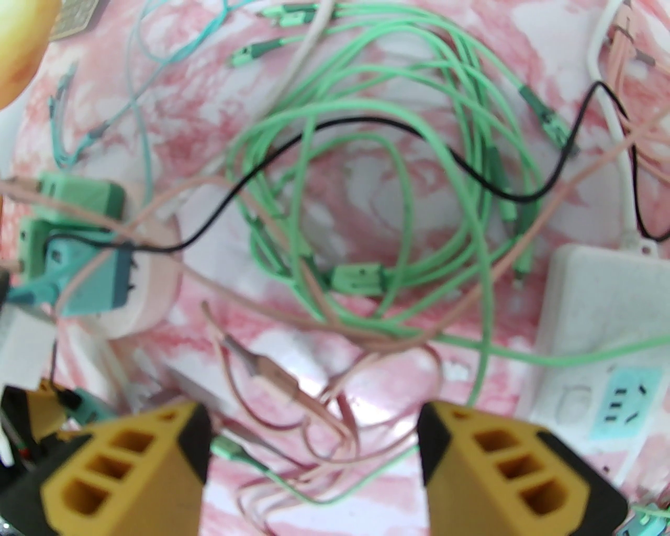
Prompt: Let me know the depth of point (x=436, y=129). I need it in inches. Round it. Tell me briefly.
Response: Point (x=436, y=129) has a depth from the camera of 6 inches.

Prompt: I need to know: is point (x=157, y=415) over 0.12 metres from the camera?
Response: nope

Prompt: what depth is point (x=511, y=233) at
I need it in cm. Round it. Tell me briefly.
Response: In this image, the depth of point (x=511, y=233) is roughly 13 centimetres.

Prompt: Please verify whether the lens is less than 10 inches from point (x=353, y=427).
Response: yep

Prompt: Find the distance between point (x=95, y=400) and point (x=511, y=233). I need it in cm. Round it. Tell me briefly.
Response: Point (x=511, y=233) lies at a distance from point (x=95, y=400) of about 27 centimetres.

